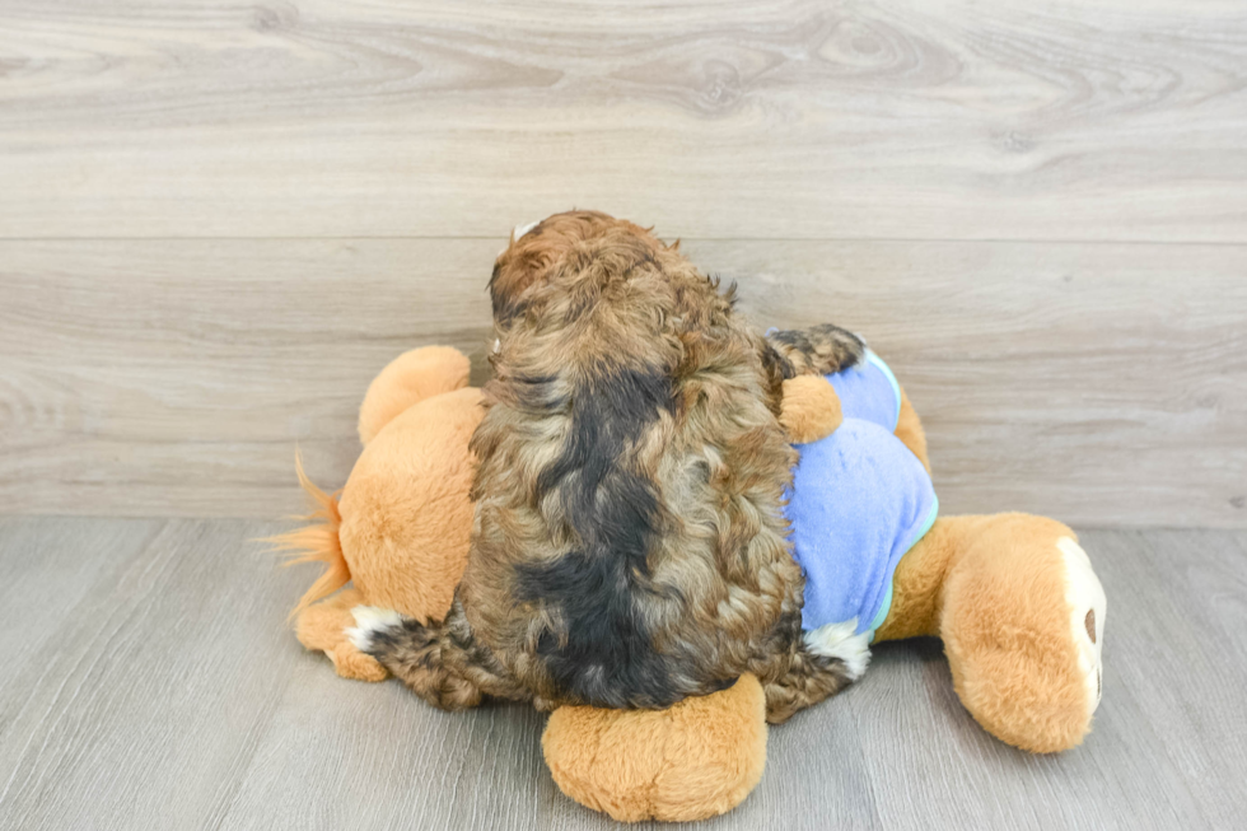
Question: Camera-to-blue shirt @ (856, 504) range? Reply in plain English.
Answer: From the viewpoint of this photo, the blue shirt @ (856, 504) is 65.4cm away.

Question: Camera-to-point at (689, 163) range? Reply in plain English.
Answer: From the viewpoint of this photo, the point at (689, 163) is 76.2cm away.

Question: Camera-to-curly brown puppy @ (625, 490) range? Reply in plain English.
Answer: From the viewpoint of this photo, the curly brown puppy @ (625, 490) is 56.2cm away.

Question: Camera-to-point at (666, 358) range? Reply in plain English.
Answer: From the viewpoint of this photo, the point at (666, 358) is 56.7cm away.

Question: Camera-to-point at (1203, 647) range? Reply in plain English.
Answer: From the viewpoint of this photo, the point at (1203, 647) is 74.8cm away.

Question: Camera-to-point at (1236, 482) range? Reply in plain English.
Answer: From the viewpoint of this photo, the point at (1236, 482) is 85.5cm away.

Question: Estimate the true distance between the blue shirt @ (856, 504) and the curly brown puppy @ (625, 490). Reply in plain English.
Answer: Going straight from the blue shirt @ (856, 504) to the curly brown puppy @ (625, 490) covers 16.0cm.

